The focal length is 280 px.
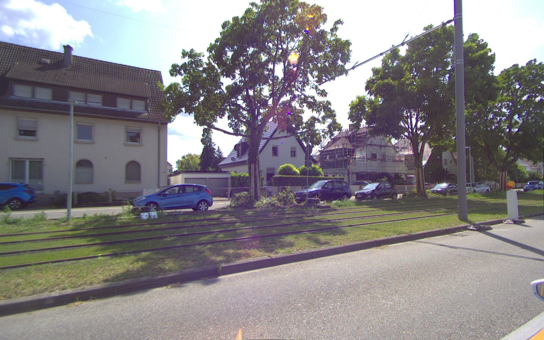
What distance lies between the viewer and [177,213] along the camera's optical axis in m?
12.4

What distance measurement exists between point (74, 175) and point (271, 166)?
1905cm

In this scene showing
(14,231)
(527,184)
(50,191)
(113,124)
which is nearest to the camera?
(14,231)

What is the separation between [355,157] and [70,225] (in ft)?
114

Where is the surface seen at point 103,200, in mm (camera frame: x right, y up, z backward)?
(-11659, -1838, -19037)

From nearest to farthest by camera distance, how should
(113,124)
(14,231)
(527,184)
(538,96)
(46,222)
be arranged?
(14,231), (46,222), (113,124), (538,96), (527,184)

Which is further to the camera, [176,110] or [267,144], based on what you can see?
[267,144]

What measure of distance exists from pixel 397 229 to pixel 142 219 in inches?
365

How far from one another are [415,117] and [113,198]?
24966mm

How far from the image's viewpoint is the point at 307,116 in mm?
19486

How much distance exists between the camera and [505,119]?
111 feet

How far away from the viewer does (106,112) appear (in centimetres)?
2194

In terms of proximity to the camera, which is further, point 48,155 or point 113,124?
point 113,124

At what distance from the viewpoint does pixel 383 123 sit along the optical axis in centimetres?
2365

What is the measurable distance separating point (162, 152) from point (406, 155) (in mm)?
37387

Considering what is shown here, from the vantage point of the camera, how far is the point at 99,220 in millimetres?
10635

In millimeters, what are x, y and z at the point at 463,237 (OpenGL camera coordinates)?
(4941, -1648, -7288)

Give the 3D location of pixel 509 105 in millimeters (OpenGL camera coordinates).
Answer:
(25068, 6816, -29716)

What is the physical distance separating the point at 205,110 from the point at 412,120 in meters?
18.8

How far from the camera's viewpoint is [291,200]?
17.1m

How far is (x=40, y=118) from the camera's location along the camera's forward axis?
20058mm

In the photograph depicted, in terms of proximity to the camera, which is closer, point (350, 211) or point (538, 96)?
point (350, 211)

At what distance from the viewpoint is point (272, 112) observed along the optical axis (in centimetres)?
1714
